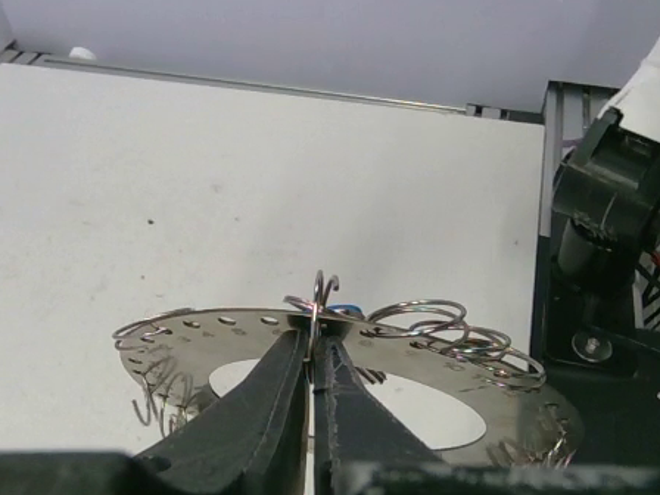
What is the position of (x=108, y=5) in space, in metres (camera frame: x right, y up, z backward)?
(-0.289, 0.316, -0.845)

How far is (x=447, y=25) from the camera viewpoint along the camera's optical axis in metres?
0.738

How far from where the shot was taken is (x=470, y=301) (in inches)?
21.16

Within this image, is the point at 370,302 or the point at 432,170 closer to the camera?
the point at 370,302

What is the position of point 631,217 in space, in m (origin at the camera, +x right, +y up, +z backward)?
(0.205, 0.020, -0.431)

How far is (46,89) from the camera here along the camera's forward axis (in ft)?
2.641

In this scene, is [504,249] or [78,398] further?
[504,249]

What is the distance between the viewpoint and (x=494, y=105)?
0.787 metres

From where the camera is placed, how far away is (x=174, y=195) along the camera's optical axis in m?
0.650

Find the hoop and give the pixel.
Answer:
(481,391)

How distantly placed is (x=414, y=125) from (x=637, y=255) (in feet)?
0.994

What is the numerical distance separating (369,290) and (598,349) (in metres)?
0.190

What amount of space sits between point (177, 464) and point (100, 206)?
61.0cm

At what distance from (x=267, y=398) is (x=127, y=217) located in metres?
0.563

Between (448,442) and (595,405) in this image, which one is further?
(595,405)

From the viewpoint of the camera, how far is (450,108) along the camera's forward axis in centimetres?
77.1

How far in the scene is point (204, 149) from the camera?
703mm

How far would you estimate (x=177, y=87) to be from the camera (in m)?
0.798
